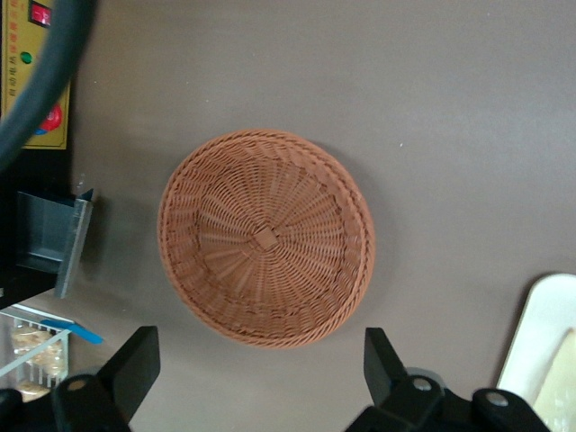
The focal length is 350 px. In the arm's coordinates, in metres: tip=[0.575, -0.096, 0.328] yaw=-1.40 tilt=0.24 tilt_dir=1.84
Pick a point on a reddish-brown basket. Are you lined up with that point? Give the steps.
Reddish-brown basket: at (266, 227)
Spot straight below the gripper: (336, 216)
Gap right in the image ≈ -0.096 m
Gap up in the image ≈ -0.018 m
Image right, in the arm's axes = (cos(yaw), sin(yaw)) = (cos(-1.40), sin(-1.40)) = (0.170, -0.985)
Image up, in the arm's axes = (-sin(yaw), cos(yaw)) = (0.985, 0.170)
Move = gap right × image right + gap up × image up = -0.096 × (0.170, -0.985) + (-0.018) × (0.985, 0.170) = (-0.034, 0.092) m
Goal = tip + move = (0.575, -0.096) + (-0.034, 0.092) = (0.541, -0.004) m
Distance to move = √((-0.034)² + 0.092²) = 0.098 m
Lined up (within 0.02 m)? 0.098 ≥ 0.02, so no
